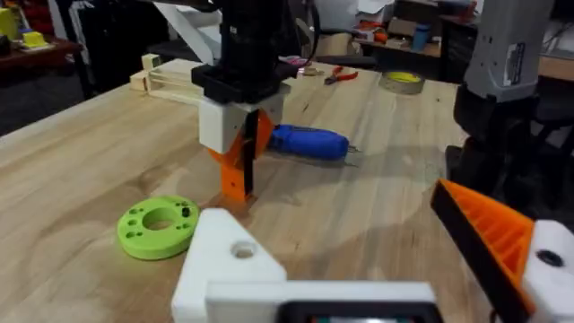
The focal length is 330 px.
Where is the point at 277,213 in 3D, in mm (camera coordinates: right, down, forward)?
(-9, 61, 416)

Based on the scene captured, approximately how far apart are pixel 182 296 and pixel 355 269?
10.59 inches

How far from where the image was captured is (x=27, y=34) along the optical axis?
1.260m

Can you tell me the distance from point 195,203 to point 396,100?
538 millimetres

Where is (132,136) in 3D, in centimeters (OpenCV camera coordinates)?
(-26.0, -4.8, 55.9)

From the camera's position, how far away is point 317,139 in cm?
50.3

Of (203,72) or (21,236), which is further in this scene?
(21,236)

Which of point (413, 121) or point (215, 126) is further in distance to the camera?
point (413, 121)

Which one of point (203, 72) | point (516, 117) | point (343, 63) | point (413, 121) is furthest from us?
point (343, 63)

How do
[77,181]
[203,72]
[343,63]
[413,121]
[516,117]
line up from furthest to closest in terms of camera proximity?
[343,63], [413,121], [77,181], [516,117], [203,72]

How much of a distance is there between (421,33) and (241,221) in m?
2.149

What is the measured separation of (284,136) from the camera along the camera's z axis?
515 millimetres

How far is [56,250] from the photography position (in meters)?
0.348

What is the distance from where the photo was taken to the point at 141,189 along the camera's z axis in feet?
1.443

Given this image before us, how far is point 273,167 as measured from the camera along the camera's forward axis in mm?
501

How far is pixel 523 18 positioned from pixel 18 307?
561mm

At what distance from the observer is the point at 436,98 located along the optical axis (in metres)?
0.782

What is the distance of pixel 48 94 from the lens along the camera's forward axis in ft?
8.716

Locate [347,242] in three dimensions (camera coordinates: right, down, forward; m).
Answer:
(0.073, 0.090, 0.380)

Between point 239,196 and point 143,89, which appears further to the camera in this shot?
point 143,89

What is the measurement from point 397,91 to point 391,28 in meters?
1.727

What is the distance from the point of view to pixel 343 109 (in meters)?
0.699

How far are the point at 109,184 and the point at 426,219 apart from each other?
1.396ft
